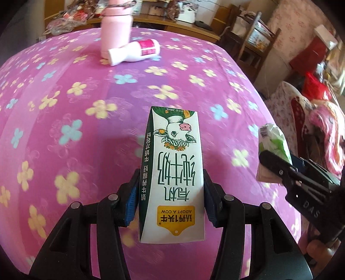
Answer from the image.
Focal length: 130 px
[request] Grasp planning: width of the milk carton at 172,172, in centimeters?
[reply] 4.7 cm.
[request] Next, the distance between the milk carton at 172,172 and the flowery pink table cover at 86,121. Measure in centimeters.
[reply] 14.1 cm.
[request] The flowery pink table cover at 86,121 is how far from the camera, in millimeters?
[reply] 155 mm.
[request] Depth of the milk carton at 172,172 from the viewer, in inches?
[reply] 3.7 in.
